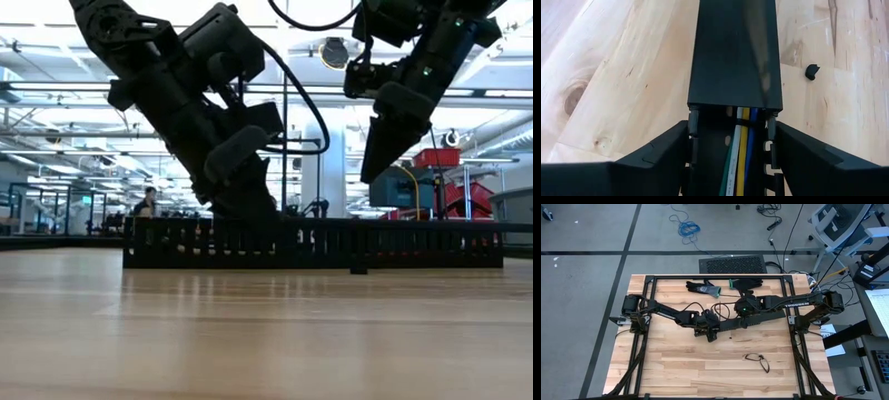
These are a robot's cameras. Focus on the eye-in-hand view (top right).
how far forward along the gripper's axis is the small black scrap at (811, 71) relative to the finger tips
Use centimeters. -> It's 5.4 cm.
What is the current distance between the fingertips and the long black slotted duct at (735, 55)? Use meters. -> My estimate: 0.046 m.
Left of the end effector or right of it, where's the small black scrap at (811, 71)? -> For the small black scrap at (811, 71), it's right.
